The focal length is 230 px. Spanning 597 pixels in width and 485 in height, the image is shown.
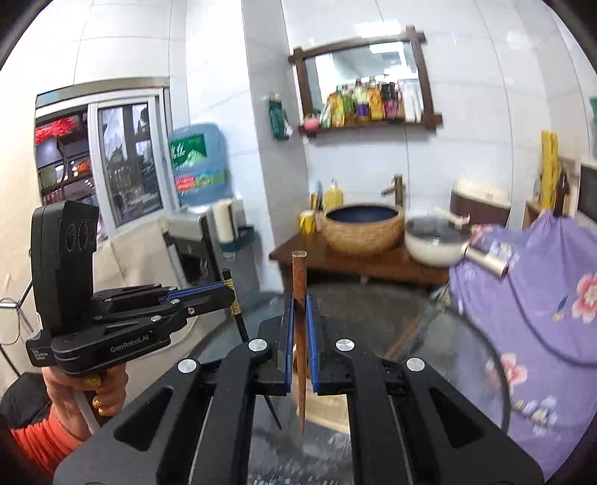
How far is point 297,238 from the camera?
1.214 meters

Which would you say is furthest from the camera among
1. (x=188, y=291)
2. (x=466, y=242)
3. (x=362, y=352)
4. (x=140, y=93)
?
(x=140, y=93)

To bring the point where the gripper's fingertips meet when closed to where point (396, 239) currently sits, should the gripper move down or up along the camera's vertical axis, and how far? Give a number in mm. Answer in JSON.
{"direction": "up", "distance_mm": 42}

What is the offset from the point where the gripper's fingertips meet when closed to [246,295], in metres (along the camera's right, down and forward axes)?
(-0.282, 0.259, 1.081)

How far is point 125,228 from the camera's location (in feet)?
3.005

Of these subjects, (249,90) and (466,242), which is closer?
(466,242)

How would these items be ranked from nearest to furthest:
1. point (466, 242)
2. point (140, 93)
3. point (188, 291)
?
1. point (188, 291)
2. point (466, 242)
3. point (140, 93)

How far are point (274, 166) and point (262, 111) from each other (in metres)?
0.278

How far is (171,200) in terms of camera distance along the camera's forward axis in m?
1.135

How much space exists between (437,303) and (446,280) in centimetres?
16.8

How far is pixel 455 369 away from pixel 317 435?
319 mm

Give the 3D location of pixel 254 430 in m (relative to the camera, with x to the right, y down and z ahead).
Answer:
(-0.081, 0.354, 0.314)

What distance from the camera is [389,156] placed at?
3.461ft

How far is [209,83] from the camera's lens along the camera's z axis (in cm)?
94.3

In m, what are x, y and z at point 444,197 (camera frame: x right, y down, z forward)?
(0.740, -0.218, 0.978)

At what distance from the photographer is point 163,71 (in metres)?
0.865

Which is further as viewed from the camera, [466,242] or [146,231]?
[146,231]

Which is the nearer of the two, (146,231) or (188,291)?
(188,291)

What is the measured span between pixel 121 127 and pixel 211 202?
67.4cm

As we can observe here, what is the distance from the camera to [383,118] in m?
0.913

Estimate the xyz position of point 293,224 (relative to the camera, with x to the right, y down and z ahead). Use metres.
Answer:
(-0.028, -0.090, 1.241)

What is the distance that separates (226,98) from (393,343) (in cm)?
120.0

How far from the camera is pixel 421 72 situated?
2.476 feet

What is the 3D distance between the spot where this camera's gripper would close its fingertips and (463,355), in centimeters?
50.7

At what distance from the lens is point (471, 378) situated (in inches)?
12.32

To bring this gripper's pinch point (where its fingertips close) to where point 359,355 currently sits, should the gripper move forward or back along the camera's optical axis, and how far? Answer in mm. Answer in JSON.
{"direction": "back", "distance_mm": 55}

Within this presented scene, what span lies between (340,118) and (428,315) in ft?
3.135
